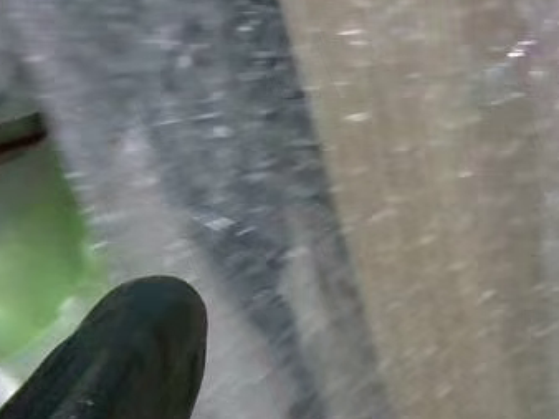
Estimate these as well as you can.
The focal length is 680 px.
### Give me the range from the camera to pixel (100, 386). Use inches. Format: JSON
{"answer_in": 2.8}

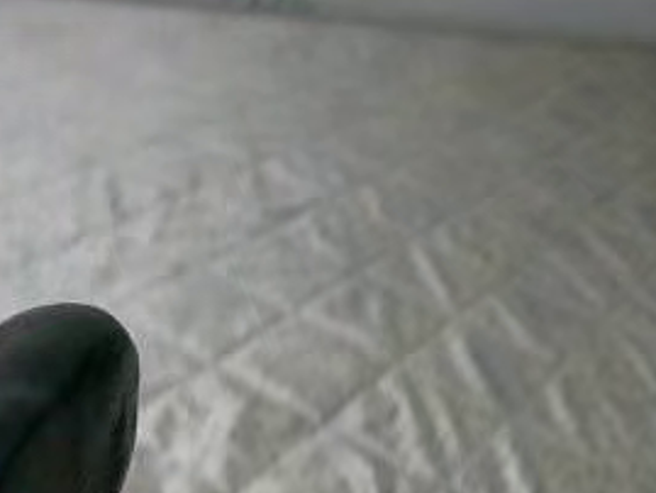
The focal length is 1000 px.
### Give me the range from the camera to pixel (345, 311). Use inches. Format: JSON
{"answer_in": 30.8}

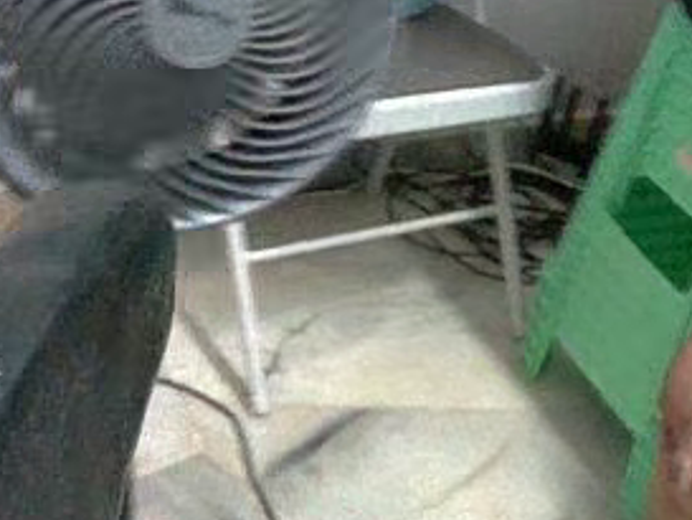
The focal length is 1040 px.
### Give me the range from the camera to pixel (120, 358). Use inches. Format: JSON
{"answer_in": 3.4}

